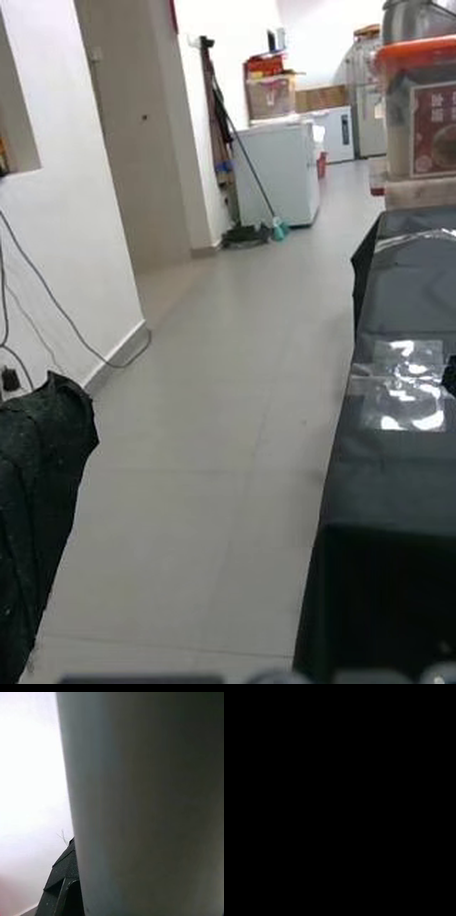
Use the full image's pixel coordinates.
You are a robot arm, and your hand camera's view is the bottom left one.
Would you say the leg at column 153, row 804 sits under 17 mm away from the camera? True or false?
false

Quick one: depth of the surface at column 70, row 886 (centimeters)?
Approximately 6.2 cm.

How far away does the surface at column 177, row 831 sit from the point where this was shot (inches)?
Estimated at 1.7 in.

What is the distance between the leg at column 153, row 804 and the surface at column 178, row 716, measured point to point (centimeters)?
It comes to 1.7 cm.

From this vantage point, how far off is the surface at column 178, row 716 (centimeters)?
I'd say 3.3 cm.

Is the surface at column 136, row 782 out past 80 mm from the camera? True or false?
false

